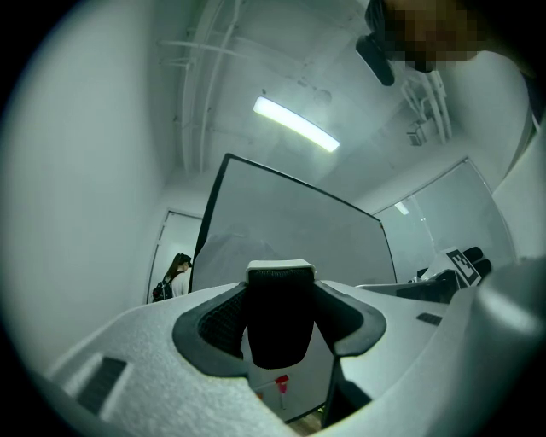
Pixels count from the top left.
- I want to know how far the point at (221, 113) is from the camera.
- 1717 mm
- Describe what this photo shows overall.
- This is a wide, fisheye view looking up inside a pale room, with the dark jaws of a gripper in the foreground. Behind the gripper stands a large grey panel with a dark border, under a ceiling with pipes. A person with long dark hair is partly visible at the left, and part of another person, with the face blurred out, is at the top right.
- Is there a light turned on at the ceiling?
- Yes, a long one is lit.
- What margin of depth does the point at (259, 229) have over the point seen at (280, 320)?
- 293 mm
